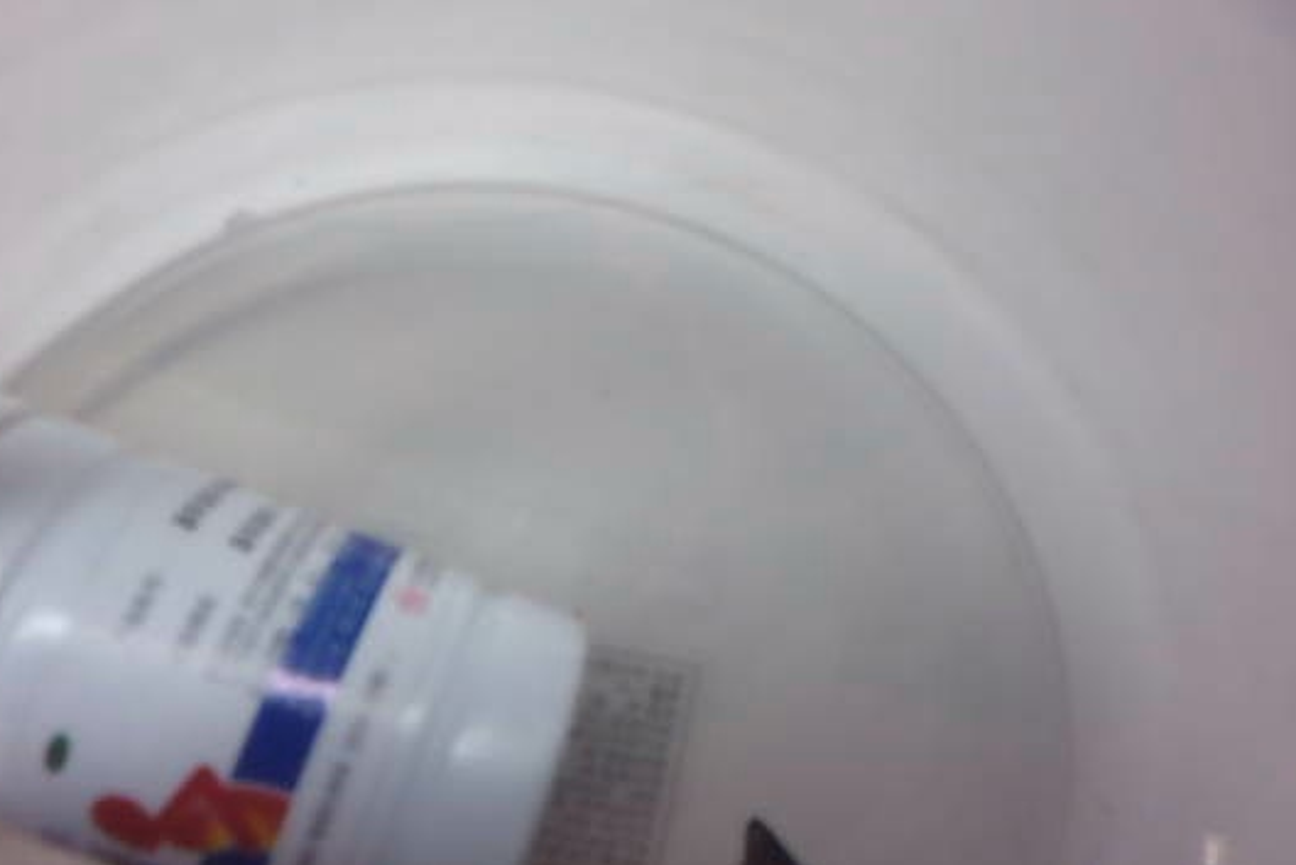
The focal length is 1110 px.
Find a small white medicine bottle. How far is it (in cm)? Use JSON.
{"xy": [187, 699], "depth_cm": 8.1}
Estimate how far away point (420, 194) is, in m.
0.115
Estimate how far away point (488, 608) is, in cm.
9.2
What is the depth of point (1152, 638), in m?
0.123
